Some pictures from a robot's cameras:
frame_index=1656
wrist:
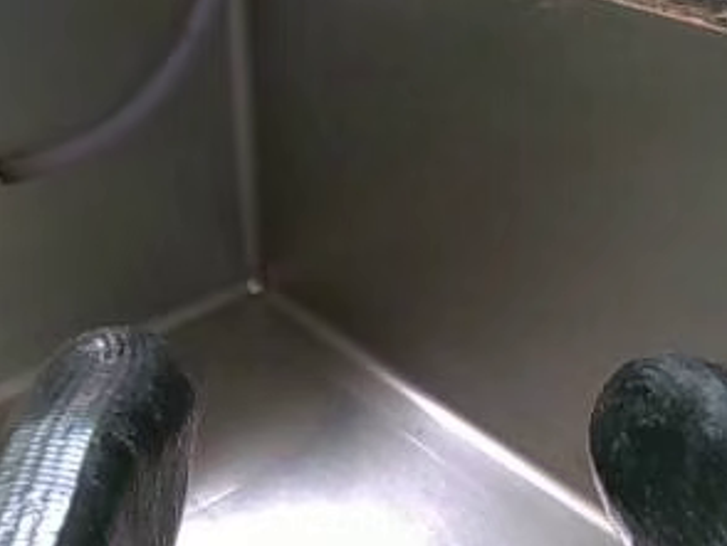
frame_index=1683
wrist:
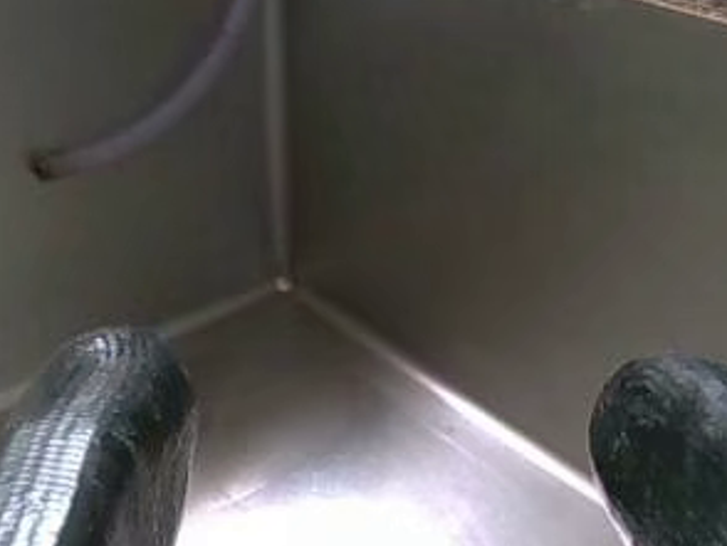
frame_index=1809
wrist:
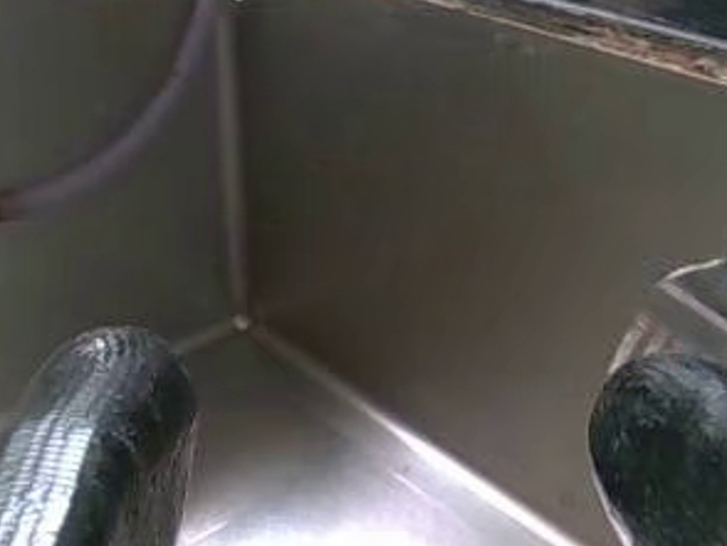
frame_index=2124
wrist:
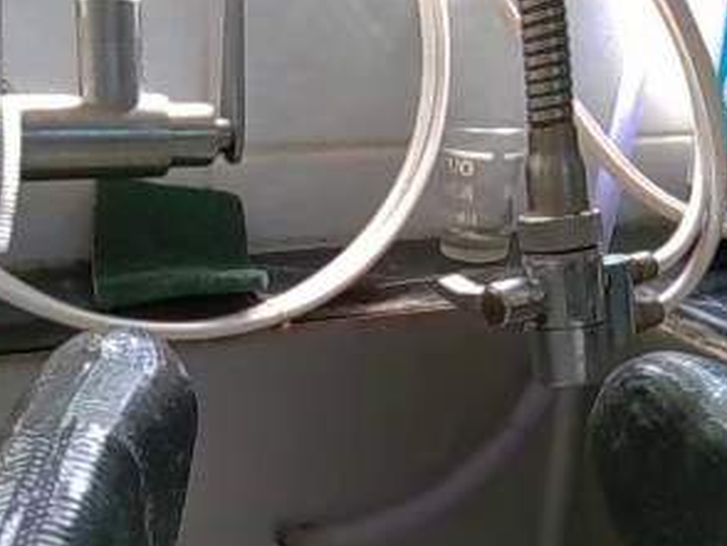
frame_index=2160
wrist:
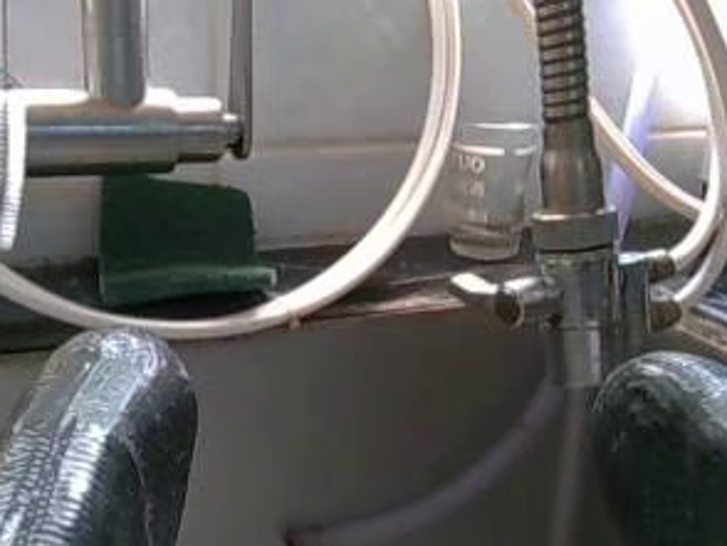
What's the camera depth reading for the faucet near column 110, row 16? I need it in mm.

349 mm

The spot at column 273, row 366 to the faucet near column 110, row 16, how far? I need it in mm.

145 mm

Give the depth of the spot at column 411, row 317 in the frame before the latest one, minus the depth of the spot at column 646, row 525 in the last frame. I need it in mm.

313 mm

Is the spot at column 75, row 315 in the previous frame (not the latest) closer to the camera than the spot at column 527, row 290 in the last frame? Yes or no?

No

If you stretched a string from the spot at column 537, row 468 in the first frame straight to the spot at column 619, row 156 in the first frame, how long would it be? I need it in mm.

168 mm

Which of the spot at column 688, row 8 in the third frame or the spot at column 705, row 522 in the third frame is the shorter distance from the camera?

The spot at column 705, row 522 in the third frame

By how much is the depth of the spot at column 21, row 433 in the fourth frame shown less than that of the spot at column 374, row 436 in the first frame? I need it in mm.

431 mm

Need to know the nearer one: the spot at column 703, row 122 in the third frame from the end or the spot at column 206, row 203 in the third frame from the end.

The spot at column 703, row 122 in the third frame from the end

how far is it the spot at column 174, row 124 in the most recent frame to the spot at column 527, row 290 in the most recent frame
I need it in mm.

153 mm

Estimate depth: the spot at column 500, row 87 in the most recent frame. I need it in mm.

447 mm

